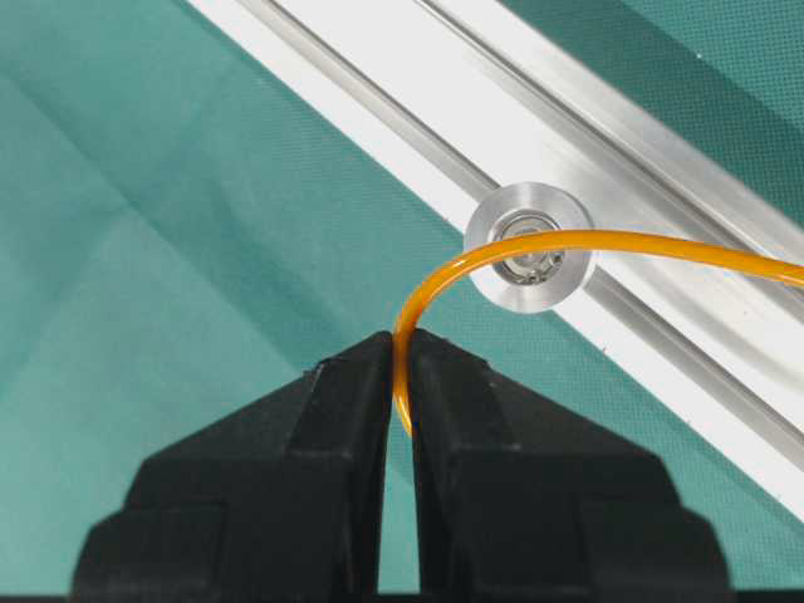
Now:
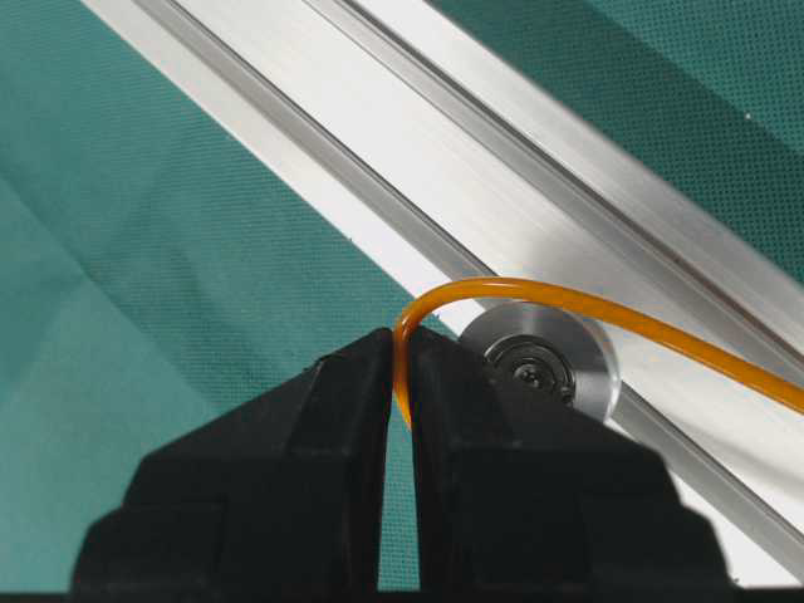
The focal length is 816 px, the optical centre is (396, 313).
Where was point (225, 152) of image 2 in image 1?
[259, 93]
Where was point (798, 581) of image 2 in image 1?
[740, 425]
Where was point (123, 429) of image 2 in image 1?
[161, 340]
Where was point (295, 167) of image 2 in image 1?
[330, 99]
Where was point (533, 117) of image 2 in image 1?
[532, 56]
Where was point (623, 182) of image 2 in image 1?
[605, 109]
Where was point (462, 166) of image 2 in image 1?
[473, 97]
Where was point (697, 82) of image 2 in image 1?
[665, 31]
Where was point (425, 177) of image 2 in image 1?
[441, 107]
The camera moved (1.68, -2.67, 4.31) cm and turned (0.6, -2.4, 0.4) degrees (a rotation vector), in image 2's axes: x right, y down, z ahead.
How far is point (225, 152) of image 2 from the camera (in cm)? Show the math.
Match in image 1: (259, 93)
Lens distortion: small
With the camera's turn undone = (259, 93) rotated by (-0.6, 2.4, -0.4) degrees = (293, 104)
Parallax in x = 293 - 225 = 68 px
Pixels from centre = 293 - 396 = -103 px
Depth = (focal length × move right - pixels from centre × move ahead) / parallax = (816 × 1.68 - (-103) × 4.31) / 68 = (1370.88 - (-443.93)) / 68 = 1814.81 / 68 = 26.7 cm
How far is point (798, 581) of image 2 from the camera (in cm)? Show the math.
Match in image 1: (740, 425)
Lens distortion: small
With the camera's turn undone = (740, 425) rotated by (-0.6, 2.4, -0.4) degrees = (782, 433)
Parallax in y = 433 - 581 = -148 px
Pixels from centre = 433 - 313 = 120 px
Depth = (focal length × move down - pixels from centre × move ahead) / parallax = (816 × (-2.67) - 120 × 4.31) / (-148) = (-2178.72 - 517.2) / (-148) = -2695.92 / (-148) = 18.2 cm
